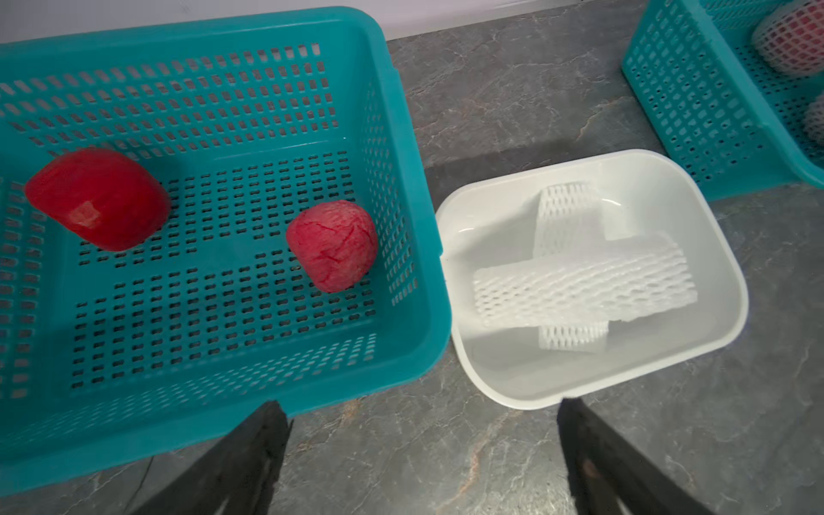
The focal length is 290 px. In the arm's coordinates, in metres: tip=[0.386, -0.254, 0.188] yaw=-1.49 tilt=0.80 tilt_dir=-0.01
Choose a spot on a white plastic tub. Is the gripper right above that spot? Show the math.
White plastic tub: at (513, 370)
Where the gripper would land: (398, 380)
Offset right in the image ~ 0.104 m
Offset up in the image ~ 0.008 m
Image right, in the arm's axes = (cos(yaw), sin(yaw)) = (cos(-1.49), sin(-1.49)) = (0.081, -0.997)
Image up, in the arm's axes = (-sin(yaw), cos(yaw)) = (0.997, 0.081)
Move = offset right * image right + offset up * image up = 0.104 * (0.081, -0.997) + 0.008 * (0.997, 0.081) = (0.016, -0.103) m
New position = tip + move = (0.386, -0.254) + (0.016, -0.103) = (0.402, -0.357) m
Length of the move = sqrt(0.016**2 + (-0.103)**2) = 0.104 m
Lined up (within 0.02 m)? 0.104 >= 0.02, so no
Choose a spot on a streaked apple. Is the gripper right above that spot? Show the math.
Streaked apple: at (332, 246)
Where the gripper would land: (398, 380)
Offset right in the image ~ -0.053 m
Offset up in the image ~ 0.093 m
Image right, in the arm's axes = (cos(yaw), sin(yaw)) = (cos(-1.49), sin(-1.49)) = (0.081, -0.997)
Image up, in the arm's axes = (-sin(yaw), cos(yaw)) = (0.997, 0.081)
Move = offset right * image right + offset up * image up = -0.053 * (0.081, -0.997) + 0.093 * (0.997, 0.081) = (0.088, 0.060) m
New position = tip + move = (0.386, -0.254) + (0.088, 0.060) = (0.474, -0.194) m
Length of the move = sqrt(0.088**2 + 0.060**2) = 0.107 m
Lined up (within 0.02 m)? 0.107 >= 0.02, so no
